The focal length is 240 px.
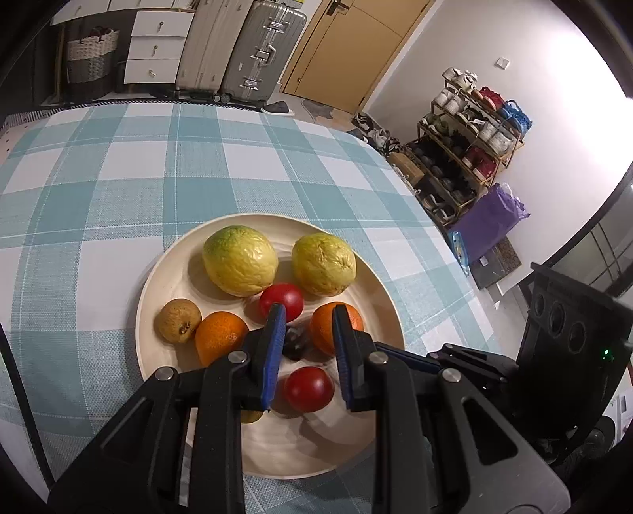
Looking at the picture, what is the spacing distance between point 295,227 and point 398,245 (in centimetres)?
18.5

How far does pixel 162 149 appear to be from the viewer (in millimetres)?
259

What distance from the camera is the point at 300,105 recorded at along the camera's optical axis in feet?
6.587

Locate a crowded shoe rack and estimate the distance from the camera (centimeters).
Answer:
[466, 145], 146.4 centimeters

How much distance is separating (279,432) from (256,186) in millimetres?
267

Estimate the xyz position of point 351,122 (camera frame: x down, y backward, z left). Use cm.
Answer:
(-135.4, -235.6, -44.6)

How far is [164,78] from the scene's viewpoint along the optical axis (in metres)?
1.116

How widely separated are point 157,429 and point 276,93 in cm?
252.4

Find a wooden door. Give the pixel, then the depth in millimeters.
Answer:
[355,51], 1829 millimeters

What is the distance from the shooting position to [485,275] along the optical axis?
1508mm

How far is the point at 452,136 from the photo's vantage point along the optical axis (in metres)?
1.544

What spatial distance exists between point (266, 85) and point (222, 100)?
337 millimetres

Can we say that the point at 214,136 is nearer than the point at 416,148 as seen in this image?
Yes

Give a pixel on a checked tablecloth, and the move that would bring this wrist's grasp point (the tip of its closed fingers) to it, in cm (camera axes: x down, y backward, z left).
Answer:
(118, 190), offset (-9.7, -6.6, 20.7)

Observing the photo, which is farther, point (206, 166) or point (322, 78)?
point (322, 78)

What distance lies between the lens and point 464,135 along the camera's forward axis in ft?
4.871

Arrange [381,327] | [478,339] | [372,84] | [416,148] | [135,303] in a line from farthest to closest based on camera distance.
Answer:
[372,84] > [416,148] > [478,339] > [381,327] > [135,303]

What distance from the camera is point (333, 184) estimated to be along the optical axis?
0.370 meters

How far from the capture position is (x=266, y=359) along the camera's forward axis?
81mm

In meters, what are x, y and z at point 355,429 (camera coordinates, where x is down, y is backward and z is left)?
(0.153, -0.160, -0.038)
